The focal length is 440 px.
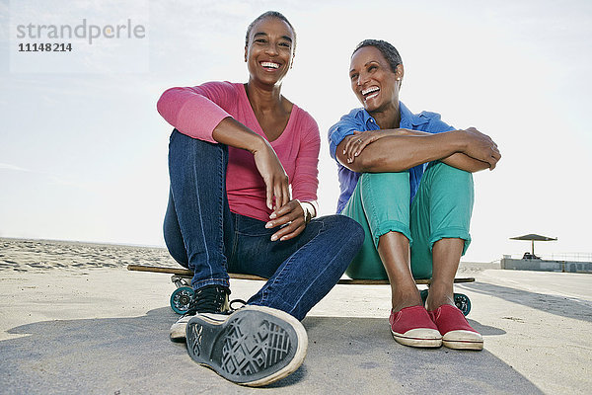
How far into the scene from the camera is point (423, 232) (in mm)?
2084

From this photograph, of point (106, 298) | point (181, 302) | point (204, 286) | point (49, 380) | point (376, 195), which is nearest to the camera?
point (49, 380)

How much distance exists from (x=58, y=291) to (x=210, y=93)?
6.32 feet

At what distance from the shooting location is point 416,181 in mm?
2293

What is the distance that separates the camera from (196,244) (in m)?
1.52

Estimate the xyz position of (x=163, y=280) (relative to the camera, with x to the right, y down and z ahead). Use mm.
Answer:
(-1424, 895, 4754)

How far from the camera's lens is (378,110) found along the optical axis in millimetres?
2467

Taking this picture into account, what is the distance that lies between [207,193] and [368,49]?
54.1 inches

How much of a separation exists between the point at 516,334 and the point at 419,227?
0.63 m

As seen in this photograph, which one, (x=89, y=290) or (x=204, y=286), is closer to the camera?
(x=204, y=286)

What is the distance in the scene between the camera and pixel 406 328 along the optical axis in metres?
1.60

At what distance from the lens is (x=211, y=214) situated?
5.03 feet

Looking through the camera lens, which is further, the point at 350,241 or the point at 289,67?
the point at 289,67

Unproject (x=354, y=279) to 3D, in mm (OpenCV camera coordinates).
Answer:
(292, 410, 2205)

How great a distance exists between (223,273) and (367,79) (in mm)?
1390

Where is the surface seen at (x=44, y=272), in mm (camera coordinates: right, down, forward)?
(-2730, 810, 4816)

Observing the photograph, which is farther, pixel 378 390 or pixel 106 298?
pixel 106 298

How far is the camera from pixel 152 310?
242 centimetres

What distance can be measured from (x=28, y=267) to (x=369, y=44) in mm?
4827

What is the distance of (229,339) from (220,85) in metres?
1.34

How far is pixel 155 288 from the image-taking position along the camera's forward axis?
12.5 ft

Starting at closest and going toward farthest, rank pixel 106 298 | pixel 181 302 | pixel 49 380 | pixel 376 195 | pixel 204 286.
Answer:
pixel 49 380, pixel 204 286, pixel 376 195, pixel 181 302, pixel 106 298

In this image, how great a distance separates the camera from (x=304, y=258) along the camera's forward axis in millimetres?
1415
